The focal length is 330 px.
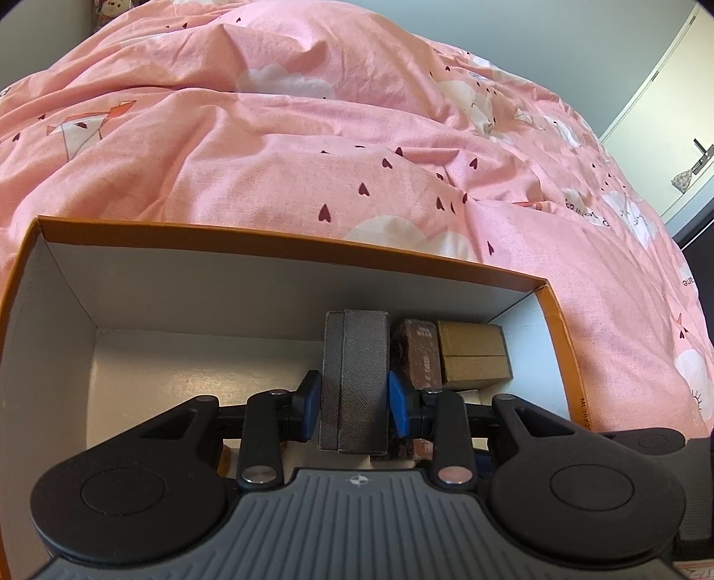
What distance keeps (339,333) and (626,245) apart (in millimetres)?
677

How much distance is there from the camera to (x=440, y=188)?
31.9 centimetres

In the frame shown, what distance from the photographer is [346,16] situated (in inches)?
14.27

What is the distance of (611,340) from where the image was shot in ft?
0.740

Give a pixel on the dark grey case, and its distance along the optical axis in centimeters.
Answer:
(355, 379), 14.4 centimeters

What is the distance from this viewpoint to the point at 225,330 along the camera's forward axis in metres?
0.207

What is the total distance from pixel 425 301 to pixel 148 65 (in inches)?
17.57

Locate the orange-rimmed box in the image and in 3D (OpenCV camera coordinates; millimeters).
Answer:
(277,244), at (-34, -22, 137)

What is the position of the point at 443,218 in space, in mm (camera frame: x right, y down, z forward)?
(80, -75, 301)

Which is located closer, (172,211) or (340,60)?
(172,211)

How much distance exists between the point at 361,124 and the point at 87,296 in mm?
355

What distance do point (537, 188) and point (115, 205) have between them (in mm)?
480

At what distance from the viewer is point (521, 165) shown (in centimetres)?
39.6

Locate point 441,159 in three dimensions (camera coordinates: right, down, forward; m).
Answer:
(0.101, -0.170, 0.374)

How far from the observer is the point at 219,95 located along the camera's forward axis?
12.94 inches

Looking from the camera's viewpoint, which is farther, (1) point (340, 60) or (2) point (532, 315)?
(1) point (340, 60)

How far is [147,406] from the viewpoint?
0.566 feet

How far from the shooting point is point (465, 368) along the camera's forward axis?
0.212 metres

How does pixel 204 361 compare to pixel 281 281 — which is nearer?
pixel 281 281
